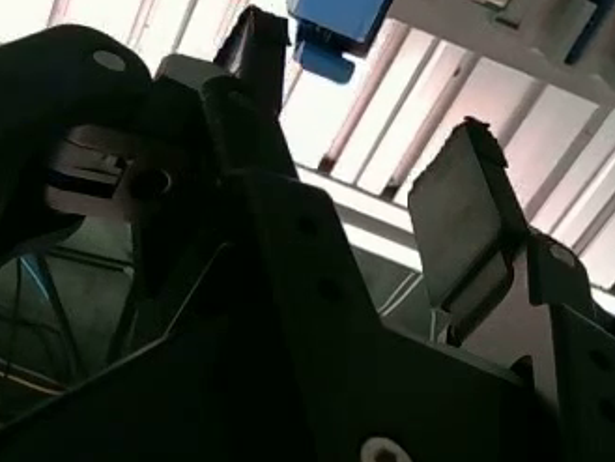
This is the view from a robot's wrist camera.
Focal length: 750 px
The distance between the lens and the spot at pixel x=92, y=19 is 36.9 cm.
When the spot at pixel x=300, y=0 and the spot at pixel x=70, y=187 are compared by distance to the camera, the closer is the spot at pixel x=70, y=187.
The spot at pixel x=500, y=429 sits 8.3 cm from the camera.
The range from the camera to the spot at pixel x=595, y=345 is 9.6 cm.
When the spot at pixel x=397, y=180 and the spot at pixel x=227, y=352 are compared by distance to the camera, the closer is the spot at pixel x=227, y=352.
